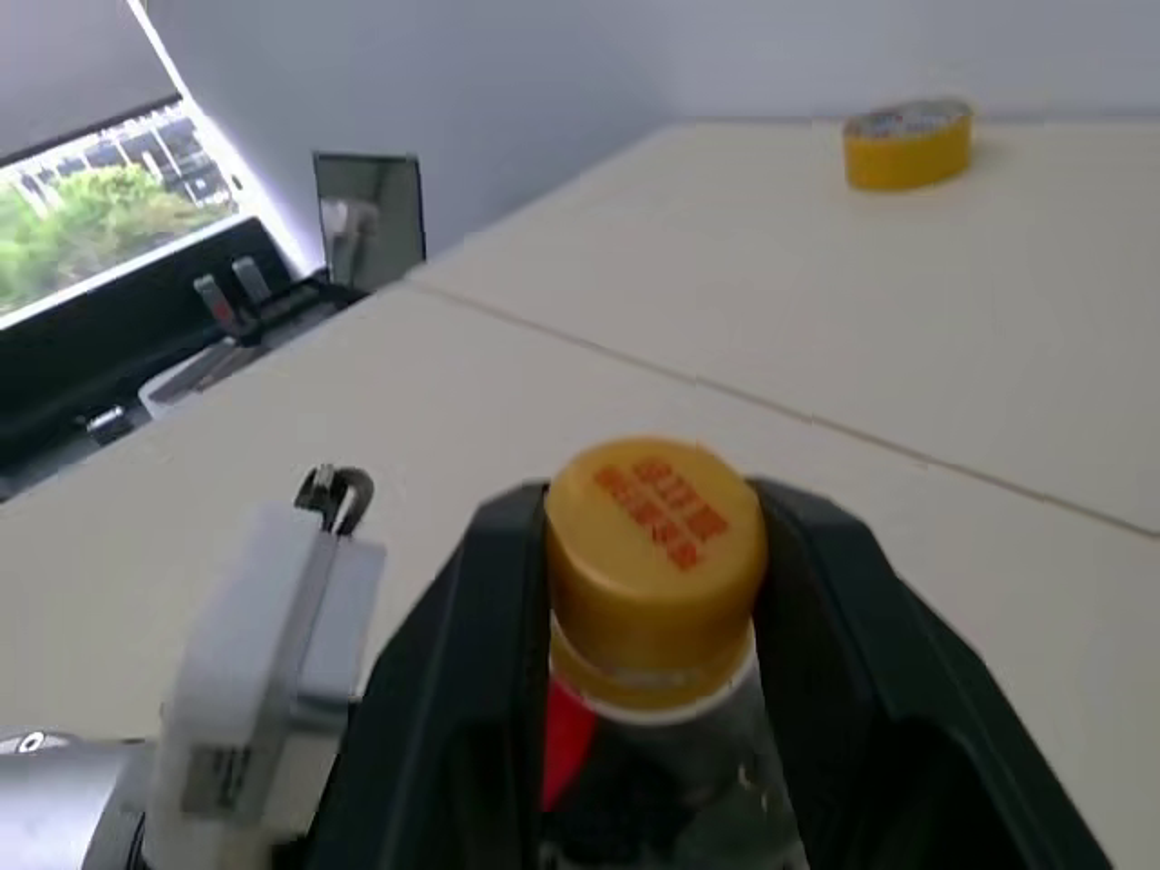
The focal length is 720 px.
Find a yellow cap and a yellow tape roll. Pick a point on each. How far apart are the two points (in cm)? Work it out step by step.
Yellow cap: at (655, 524), depth: about 8.3 cm
Yellow tape roll: at (908, 145), depth: about 48.0 cm
Difference across the image: about 30.2 cm
Depth difference = 48.0 - 8.3 = 39.7 cm
Straight-line distance = sqrt(difference across the image^2 + depth difference^2) = sqrt(30.2^2 + 39.7^2) = 49.9 cm
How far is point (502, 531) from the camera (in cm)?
7.9
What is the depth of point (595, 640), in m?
0.08
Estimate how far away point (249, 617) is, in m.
0.09
